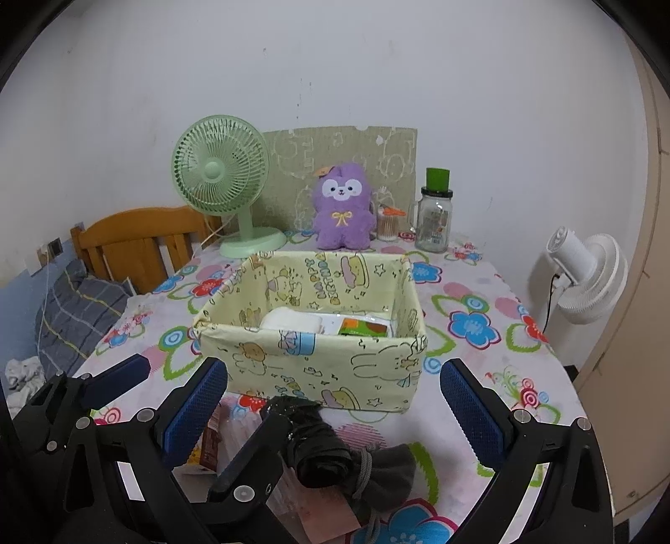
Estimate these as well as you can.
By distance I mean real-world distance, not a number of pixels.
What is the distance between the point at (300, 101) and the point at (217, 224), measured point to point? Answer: 42.3 cm
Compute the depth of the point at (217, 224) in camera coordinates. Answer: 70.3 cm
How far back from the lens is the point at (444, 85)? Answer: 45.6 cm
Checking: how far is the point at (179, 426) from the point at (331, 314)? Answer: 28.2 cm
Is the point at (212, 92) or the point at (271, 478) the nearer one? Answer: the point at (271, 478)
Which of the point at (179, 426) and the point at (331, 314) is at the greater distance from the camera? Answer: the point at (331, 314)
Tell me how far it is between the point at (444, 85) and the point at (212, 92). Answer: 62.5 cm
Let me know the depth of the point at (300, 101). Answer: 53.1 cm
